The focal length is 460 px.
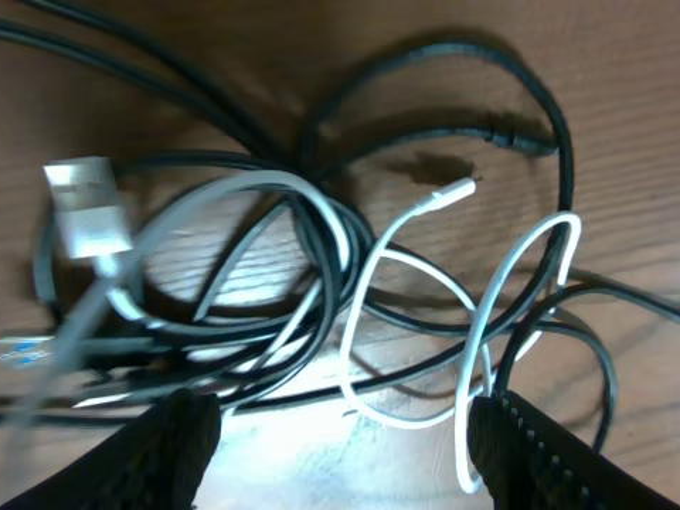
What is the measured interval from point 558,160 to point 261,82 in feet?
0.366

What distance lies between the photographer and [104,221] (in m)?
0.124

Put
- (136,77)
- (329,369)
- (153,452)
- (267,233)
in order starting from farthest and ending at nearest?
(329,369) > (267,233) > (136,77) > (153,452)

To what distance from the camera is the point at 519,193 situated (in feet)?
0.563

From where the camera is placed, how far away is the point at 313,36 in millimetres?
141

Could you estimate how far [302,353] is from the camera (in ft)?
0.534

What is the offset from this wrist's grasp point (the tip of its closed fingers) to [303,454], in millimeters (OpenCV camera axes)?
(-15, 47, 92)

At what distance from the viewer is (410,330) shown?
179 millimetres

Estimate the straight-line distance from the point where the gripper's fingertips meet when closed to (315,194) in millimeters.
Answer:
69

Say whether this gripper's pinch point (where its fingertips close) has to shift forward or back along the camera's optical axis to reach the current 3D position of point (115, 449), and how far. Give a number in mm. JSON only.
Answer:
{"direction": "back", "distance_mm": 28}

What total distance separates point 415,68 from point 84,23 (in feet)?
0.323

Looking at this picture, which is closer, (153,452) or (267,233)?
(153,452)

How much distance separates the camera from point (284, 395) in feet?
0.579

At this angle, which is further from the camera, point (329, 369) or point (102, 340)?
point (329, 369)

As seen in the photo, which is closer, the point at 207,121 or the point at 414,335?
the point at 207,121

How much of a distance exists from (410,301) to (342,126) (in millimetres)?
69

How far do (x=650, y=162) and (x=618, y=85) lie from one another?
0.035m

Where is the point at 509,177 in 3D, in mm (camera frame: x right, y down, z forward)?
(62, -29, 169)

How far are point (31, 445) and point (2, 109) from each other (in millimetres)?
113

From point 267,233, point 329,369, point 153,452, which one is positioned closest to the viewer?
point 153,452

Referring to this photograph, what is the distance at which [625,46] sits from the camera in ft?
0.534

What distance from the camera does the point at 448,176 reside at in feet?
0.537

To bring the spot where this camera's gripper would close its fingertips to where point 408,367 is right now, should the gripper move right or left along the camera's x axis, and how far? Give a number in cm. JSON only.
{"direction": "right", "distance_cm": 2.7}

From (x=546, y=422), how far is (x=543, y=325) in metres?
0.122

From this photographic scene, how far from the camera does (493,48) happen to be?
152mm

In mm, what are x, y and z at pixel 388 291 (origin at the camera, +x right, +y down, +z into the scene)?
(18, 13, 172)

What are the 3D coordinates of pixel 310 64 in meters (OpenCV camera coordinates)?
(-0.009, -0.059, 0.143)
